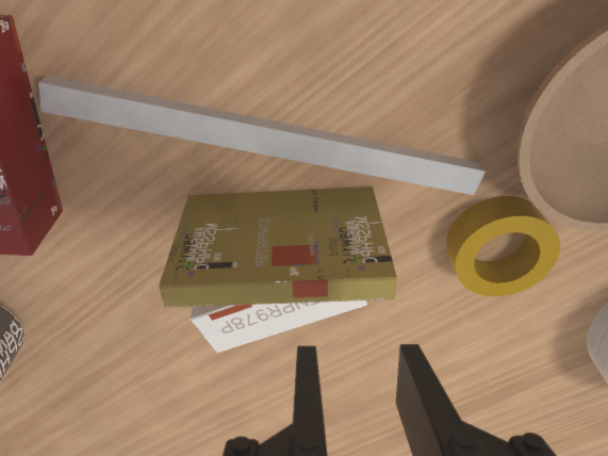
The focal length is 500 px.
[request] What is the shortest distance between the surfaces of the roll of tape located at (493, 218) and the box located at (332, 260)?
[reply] ~45 mm.
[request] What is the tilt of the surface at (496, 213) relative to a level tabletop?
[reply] ~89°.
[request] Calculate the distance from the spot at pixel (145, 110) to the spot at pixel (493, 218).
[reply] ~169 mm.
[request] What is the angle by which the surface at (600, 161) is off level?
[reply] ~35°.
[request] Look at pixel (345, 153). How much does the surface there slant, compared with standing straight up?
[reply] ~90°.
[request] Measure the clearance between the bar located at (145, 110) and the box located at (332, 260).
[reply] ~10 mm.
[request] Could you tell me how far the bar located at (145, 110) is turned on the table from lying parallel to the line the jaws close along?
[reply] ~13°.
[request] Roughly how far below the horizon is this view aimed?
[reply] ~56°.
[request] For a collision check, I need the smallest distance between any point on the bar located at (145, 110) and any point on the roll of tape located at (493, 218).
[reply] ~12 mm.
